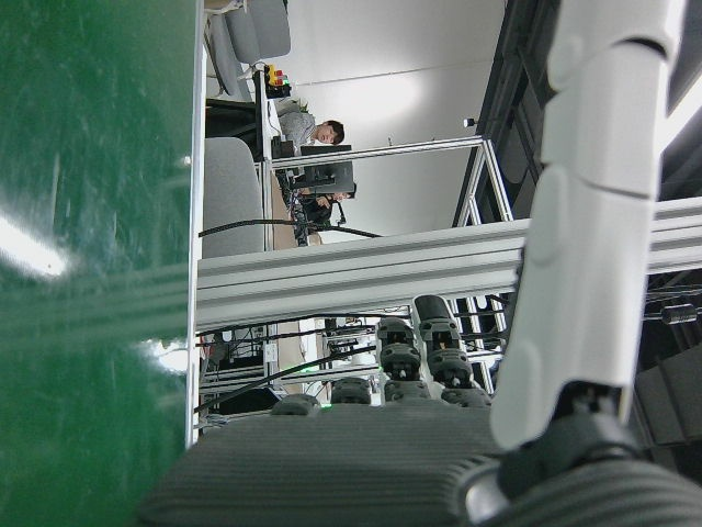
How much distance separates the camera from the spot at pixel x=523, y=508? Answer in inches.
Around 5.9 in
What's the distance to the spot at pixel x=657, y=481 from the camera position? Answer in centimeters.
Around 14.9 cm
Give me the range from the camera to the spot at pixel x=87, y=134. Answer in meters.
Around 0.224 m
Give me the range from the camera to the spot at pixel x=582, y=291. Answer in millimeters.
Around 173 mm
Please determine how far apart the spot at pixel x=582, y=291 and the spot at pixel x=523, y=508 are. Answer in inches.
Around 2.9 in
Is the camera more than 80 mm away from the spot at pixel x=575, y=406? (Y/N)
Y
